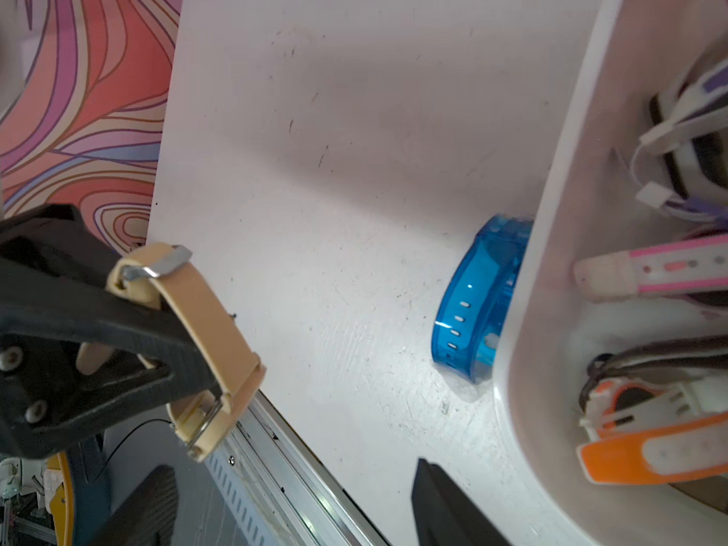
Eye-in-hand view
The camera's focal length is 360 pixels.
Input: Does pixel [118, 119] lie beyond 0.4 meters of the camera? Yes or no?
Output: Yes
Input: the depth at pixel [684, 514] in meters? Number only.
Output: 0.148
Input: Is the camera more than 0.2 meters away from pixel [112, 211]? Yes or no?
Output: Yes
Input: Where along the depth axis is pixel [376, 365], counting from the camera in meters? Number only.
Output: 0.265
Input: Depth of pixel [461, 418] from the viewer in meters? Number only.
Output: 0.227
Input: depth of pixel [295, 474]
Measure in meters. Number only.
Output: 0.309
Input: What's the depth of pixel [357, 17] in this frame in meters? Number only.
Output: 0.292
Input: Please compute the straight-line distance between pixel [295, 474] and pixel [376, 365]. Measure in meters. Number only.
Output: 0.131
